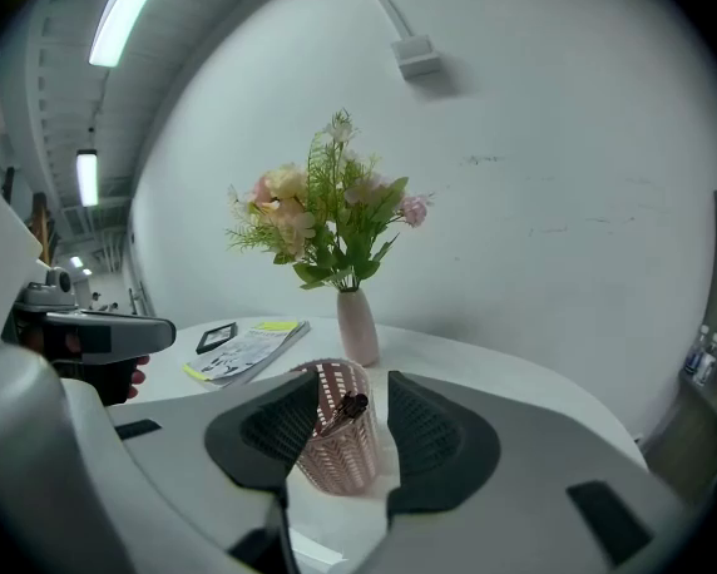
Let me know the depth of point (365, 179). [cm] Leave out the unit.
18.7

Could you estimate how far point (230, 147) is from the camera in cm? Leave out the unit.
52.0

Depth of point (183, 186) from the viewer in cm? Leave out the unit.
71.8

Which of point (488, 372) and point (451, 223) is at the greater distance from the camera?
point (451, 223)

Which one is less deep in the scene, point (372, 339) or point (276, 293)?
point (372, 339)

